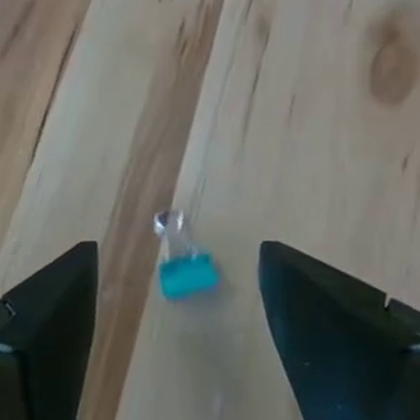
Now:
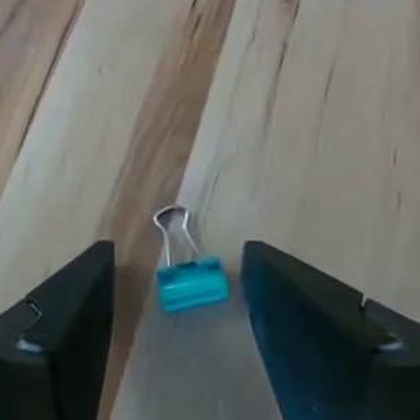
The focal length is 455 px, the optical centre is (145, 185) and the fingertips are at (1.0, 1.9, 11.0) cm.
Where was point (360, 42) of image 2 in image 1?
[317, 69]
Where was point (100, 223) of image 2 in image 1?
[108, 226]
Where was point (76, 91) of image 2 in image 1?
[80, 105]
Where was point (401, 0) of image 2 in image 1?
[349, 34]
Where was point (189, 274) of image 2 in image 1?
[185, 269]
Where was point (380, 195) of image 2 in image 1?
[330, 199]
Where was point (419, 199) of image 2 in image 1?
[359, 203]
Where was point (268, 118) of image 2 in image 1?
[244, 133]
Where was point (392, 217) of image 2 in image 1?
[339, 217]
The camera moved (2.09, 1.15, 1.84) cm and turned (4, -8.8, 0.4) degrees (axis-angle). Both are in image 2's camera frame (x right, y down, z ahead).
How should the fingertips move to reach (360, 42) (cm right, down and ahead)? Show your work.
Match in image 1: (317, 69)
Lens distortion: small
Corrected for the turn = (317, 69) rotated by (-4, 8.8, -0.4) degrees = (398, 94)
Disparity in y = 94 − 42 = 52 px
Pixels from centre = 94 − 185 = -91 px
Depth = (focal length × move down − pixels from centre × move ahead) / disparity = (455 × 1.15 − (-91) × 1.84) / 52 = (523.25 − (-167.44)) / 52 = 690.69 / 52 = 13.3 cm
Right of the camera = (x − centre x) × depth / focal length = (360 − 145) × 13.3 / 455 = 6.3 cm
Down from the camera = (y − centre y) × depth / focal length = (42 − 185) × 13.3 / 455 = -4.2 cm
Offset = (right, down, depth) − fingertips = (6.3, -4.2, 13.3) − (1.0, 1.9, 11.0) = (5.3, -6.1, 2.3) cm
Is that point where the fingertips would close? no
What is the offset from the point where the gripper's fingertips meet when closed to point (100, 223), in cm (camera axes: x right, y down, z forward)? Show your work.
Match in image 1: (108, 226)
Lens distortion: small
Corrected for the turn = (108, 226) rotated by (-4, 8.8, -0.4) degrees = (178, 258)
Disparity in x = 178 − 100 = 78 px
Pixels from centre = 178 − 145 = 33 px
Depth = (focal length × move right − pixels from centre × move ahead) / disparity = (455 × 2.09 − 33 × 1.84) / 78 = (950.95 − 60.72) / 78 = 890.23 / 78 = 11.4 cm
Right of the camera = (x − centre x) × depth / focal length = (100 − 145) × 11.4 / 455 = -1.1 cm
Down from the camera = (y − centre y) × depth / focal length = (223 − 185) × 11.4 / 455 = 1.0 cm
Offset = (right, down, depth) − fingertips = (-1.1, 1.0, 11.4) − (1.0, 1.9, 11.0) = (-2.1, -0.9, 0.4) cm
Is that point where the fingertips would close? maybe
